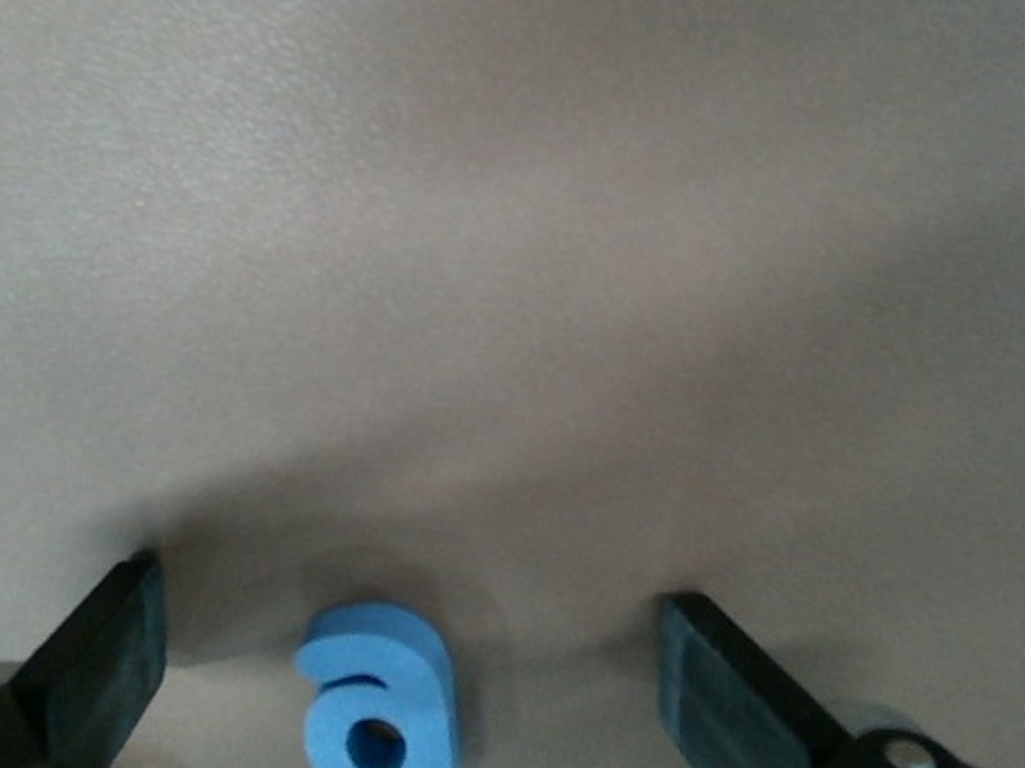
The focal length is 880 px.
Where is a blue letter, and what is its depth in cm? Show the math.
Position in the image: (384, 708)
Edges: (308, 711), (455, 702)
Size in pixels = √((455 - 308)² + (711 - 702)²) = 147 px
True size ≈ 2.4 cm
Distance = focal length · true size / size in pixels = 880 · 2.4 / 147 = 14.4 cm
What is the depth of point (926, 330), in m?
0.120
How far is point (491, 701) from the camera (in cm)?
14.2
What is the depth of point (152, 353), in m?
0.134
